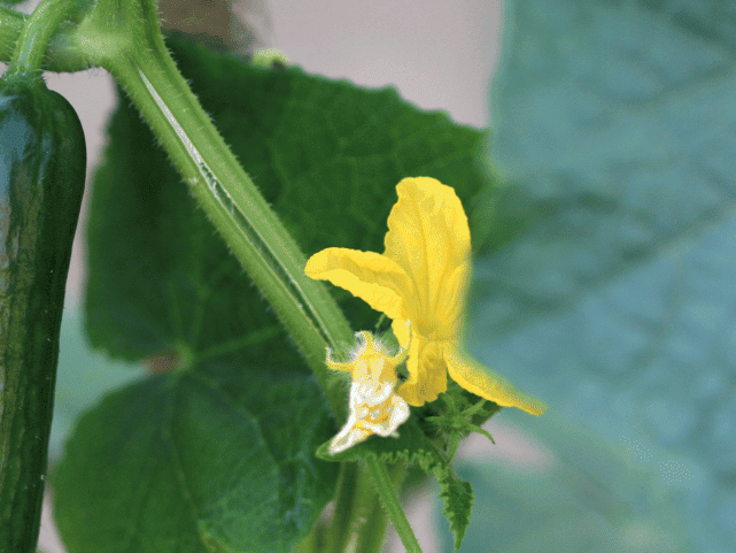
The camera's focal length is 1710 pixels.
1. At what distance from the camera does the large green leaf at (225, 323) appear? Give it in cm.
Looks like 44 centimetres.
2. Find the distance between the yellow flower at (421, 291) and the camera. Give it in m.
Estimated at 0.34 metres.
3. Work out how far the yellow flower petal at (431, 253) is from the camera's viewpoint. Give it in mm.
Depth: 333 millimetres.
